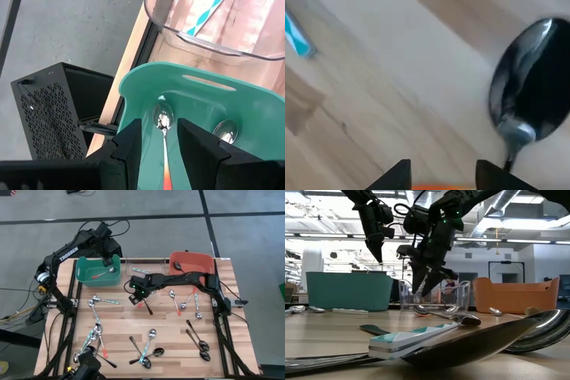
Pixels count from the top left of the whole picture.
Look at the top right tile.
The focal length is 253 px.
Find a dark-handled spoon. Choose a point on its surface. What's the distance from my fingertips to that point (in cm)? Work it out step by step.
Where the fingertips would meet: pixel (444, 171), depth ≈ 10.9 cm
Dark-handled spoon: pixel (541, 61), depth ≈ 12.1 cm
Forward = object depth - fingertip depth = 12.1 - 10.9 = 1.2 cm
Right of the fingertips ≈ 4.7 cm
Down from the fingertips ≈ -5.1 cm
Straight-line distance = √(forward² + right² + down²) = √(1.2² + 4.7² + (-5.1)²) = 7.0 cm
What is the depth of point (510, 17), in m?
0.144
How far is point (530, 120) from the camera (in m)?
0.132
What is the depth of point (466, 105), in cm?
15.4
